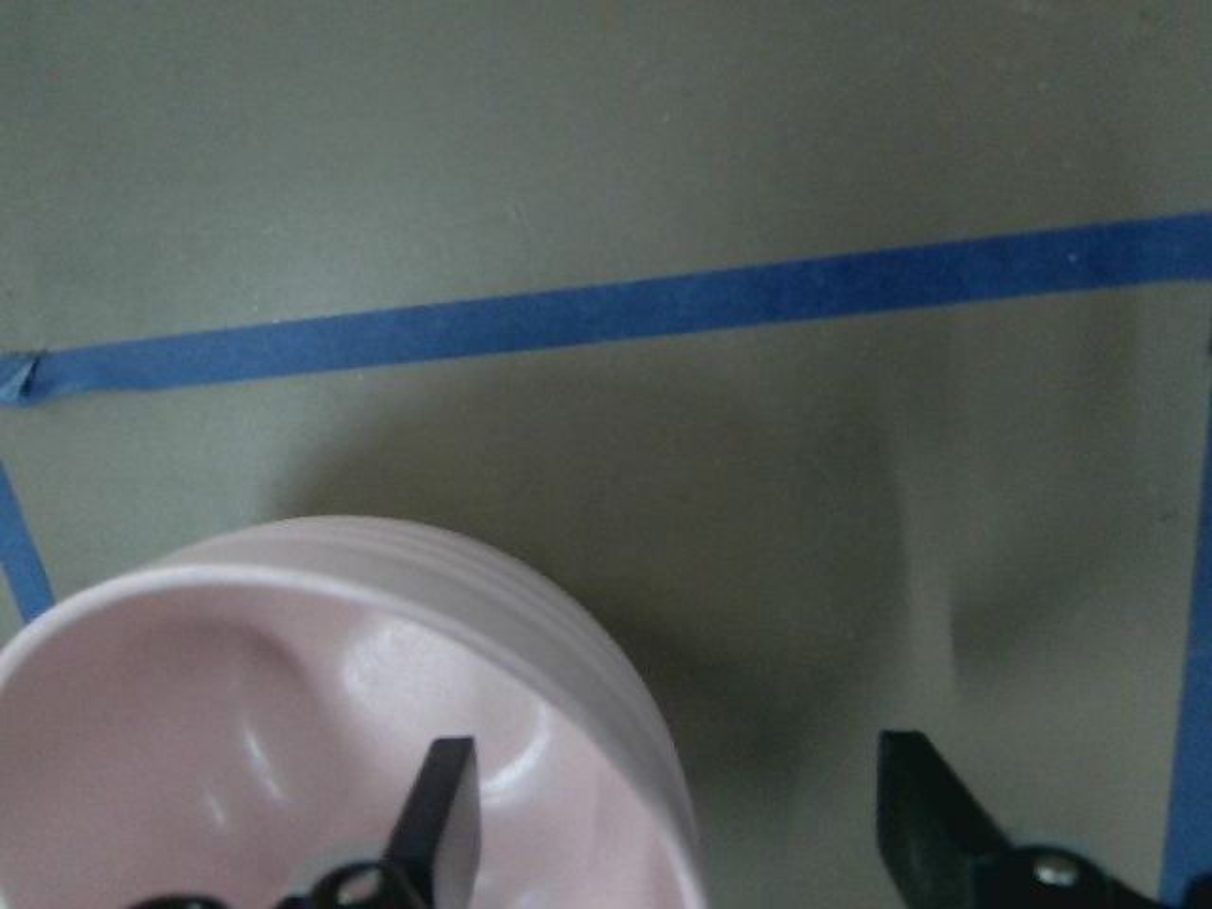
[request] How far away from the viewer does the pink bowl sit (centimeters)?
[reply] Approx. 17.8 centimeters
